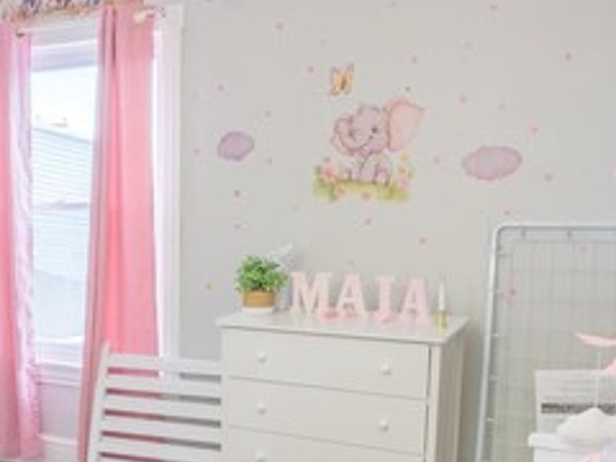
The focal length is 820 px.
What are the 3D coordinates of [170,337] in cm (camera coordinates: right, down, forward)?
(-58, 45, 336)

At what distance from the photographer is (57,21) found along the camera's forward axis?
3481 mm

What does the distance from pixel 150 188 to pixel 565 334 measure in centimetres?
163

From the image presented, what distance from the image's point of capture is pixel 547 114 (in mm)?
2884

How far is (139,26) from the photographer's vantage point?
3298 millimetres

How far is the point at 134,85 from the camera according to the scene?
330 cm

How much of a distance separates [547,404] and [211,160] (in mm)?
1518

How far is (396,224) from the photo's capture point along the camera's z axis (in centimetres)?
305

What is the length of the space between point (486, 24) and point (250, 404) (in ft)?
4.88

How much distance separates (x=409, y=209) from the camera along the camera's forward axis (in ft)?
9.94

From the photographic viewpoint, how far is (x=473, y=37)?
9.69ft

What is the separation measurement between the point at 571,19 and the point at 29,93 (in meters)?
2.13

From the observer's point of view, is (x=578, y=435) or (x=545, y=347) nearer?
(x=578, y=435)

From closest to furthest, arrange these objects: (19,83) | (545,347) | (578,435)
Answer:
(578,435)
(545,347)
(19,83)

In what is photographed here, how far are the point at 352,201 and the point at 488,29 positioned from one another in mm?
713

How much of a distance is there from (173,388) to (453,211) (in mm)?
1263

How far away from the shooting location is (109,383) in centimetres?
330

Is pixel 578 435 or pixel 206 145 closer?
pixel 578 435

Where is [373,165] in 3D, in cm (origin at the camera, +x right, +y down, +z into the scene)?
(22, -22, 307)

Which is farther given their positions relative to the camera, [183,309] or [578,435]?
[183,309]

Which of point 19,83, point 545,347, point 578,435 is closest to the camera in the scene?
point 578,435

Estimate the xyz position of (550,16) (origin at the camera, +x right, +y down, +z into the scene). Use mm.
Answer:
(744, -666, 2875)

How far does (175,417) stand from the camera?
3.20 meters
